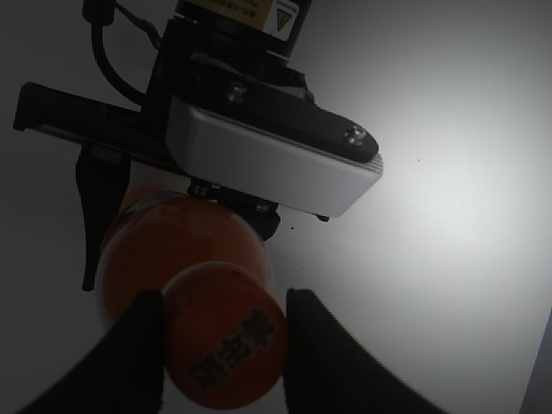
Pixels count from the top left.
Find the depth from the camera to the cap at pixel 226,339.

Around 10.9 cm.

